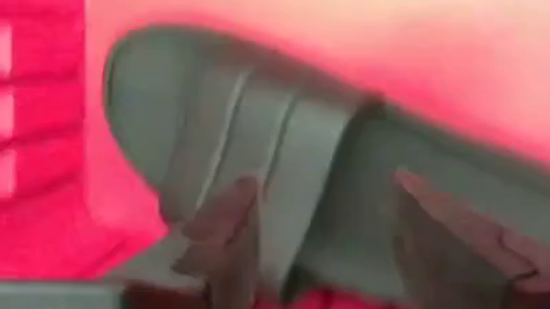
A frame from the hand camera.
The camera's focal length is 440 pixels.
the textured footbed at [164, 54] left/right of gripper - Left.
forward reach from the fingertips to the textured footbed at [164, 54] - 13 centimetres.
